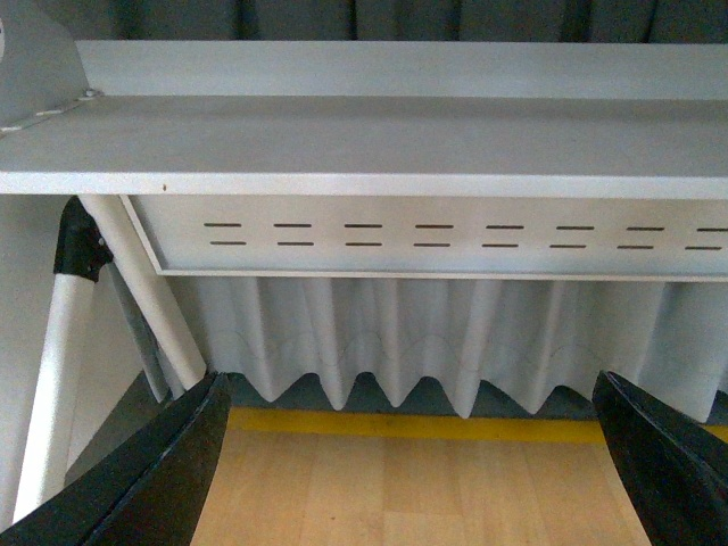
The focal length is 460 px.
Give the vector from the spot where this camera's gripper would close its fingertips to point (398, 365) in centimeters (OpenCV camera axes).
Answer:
(4.7, 11.5, 62.2)

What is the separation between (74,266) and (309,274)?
26.2 centimetres

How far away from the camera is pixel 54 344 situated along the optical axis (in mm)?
452

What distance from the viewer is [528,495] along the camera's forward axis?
2.269 ft

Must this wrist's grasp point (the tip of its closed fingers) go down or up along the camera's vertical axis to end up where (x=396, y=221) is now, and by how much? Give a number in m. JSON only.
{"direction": "up", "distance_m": 0.089}

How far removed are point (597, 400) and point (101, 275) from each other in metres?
0.648

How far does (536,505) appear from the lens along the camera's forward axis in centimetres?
67.7

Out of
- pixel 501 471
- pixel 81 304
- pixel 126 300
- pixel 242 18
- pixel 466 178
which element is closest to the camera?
pixel 466 178

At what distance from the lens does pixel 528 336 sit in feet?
2.447

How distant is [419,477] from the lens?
72.0 cm

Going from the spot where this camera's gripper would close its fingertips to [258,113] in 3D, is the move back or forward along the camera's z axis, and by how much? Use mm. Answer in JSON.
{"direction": "forward", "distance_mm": 387}

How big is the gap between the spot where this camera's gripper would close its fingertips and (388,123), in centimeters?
40.5

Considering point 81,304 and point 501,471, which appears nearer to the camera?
point 81,304

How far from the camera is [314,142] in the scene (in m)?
0.427

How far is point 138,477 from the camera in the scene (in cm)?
6.8

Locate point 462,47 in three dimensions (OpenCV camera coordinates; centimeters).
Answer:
(11.0, -25.8, 50.1)

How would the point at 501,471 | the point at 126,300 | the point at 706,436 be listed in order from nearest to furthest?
the point at 706,436 < the point at 126,300 < the point at 501,471

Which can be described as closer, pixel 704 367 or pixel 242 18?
pixel 242 18

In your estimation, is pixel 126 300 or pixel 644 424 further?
pixel 126 300

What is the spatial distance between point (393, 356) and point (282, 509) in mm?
282

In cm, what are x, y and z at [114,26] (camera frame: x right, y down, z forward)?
(-29.1, -29.6, 52.5)

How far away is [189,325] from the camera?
0.742m

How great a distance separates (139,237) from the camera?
54.9 cm

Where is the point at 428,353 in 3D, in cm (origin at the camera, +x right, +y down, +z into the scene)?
(10.9, 12.4, 76.8)

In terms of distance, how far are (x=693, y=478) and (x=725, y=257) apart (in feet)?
2.101

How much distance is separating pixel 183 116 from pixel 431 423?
2.030ft

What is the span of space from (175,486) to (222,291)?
0.657 metres
